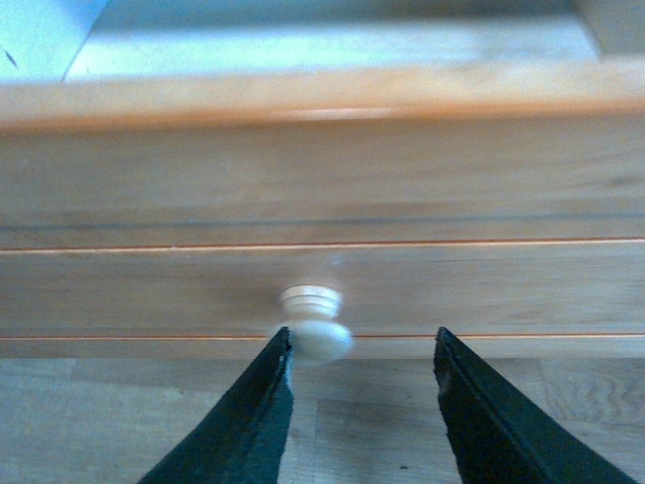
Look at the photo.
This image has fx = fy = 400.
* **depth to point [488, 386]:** 7.4 centimeters
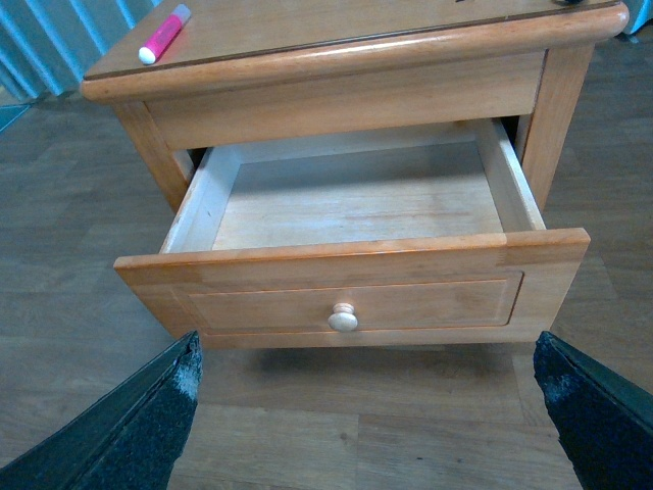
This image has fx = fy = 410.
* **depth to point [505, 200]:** 41.4 centimeters
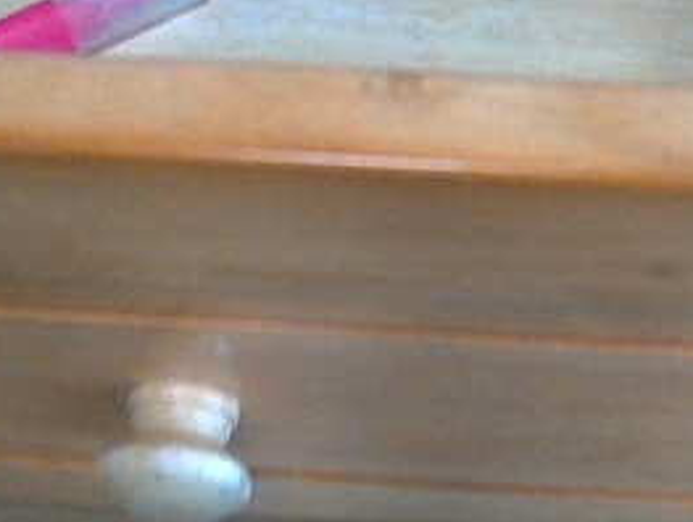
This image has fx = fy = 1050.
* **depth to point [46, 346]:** 15.6 centimeters
